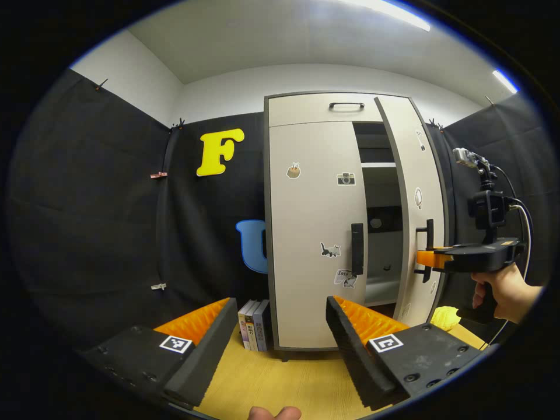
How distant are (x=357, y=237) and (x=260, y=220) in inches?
21.69

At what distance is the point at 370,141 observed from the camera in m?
0.634

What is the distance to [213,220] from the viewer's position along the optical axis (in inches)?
35.78

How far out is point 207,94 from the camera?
134.4 centimetres

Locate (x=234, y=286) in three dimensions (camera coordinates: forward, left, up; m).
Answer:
(0.879, 0.239, -0.454)

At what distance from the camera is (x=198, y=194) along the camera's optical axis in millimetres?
922

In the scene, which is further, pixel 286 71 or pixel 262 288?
pixel 286 71

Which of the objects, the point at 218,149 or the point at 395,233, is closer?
the point at 395,233

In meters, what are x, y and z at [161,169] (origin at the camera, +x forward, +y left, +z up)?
(0.903, 0.683, 0.269)

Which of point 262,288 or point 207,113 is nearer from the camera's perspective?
point 262,288

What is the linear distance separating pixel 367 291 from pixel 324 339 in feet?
0.778

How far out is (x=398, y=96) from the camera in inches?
17.66

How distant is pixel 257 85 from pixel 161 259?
67.65 inches

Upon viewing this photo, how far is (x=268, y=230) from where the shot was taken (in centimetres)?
48.6

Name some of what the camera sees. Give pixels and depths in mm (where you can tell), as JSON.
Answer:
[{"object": "shoe cabinet", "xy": [317, 233], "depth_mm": 465}, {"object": "wooden desk", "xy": [282, 379]}]

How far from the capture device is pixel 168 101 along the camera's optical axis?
1183 mm

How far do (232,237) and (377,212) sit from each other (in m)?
0.686

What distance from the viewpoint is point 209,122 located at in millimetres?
994
